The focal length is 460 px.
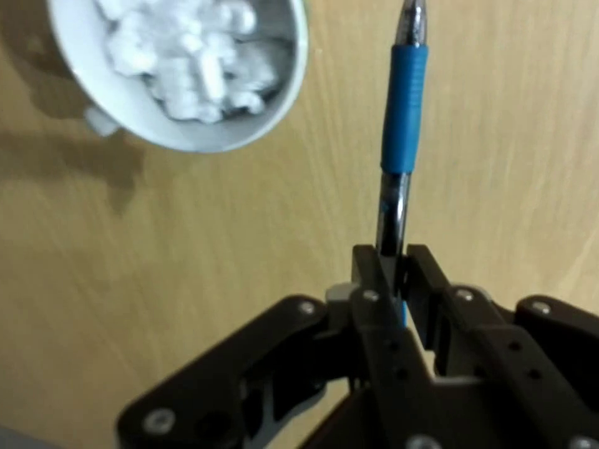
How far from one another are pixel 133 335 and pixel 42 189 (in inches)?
7.05

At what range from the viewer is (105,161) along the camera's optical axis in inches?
14.17

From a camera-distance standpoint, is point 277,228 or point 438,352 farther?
point 277,228

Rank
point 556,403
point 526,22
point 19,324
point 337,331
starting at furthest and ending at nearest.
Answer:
point 19,324 → point 526,22 → point 337,331 → point 556,403

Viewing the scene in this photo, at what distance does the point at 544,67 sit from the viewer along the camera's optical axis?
0.282m

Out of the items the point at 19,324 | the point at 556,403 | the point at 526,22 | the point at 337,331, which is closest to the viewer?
the point at 556,403

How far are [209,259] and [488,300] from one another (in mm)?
311

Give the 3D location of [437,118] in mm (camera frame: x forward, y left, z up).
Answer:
(308, -93, 72)

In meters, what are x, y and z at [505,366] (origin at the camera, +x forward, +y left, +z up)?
(0.090, -0.041, -0.028)

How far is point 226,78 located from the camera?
0.242 meters

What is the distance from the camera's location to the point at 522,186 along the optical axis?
33.0 cm

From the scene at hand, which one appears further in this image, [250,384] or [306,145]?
[306,145]

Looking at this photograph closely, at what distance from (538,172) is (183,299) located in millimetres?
323

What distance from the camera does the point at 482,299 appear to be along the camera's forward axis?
126mm

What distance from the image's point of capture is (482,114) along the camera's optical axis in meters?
0.303

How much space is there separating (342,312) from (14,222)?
384 mm

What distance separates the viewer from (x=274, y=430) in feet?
0.362

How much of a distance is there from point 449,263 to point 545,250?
7.3 cm

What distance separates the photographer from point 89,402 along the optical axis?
55.6 cm

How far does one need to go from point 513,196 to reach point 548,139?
0.155 feet

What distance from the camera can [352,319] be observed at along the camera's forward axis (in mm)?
116

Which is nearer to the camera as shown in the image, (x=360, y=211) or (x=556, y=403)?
(x=556, y=403)

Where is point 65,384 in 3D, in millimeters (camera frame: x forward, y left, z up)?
(539, 273, -187)
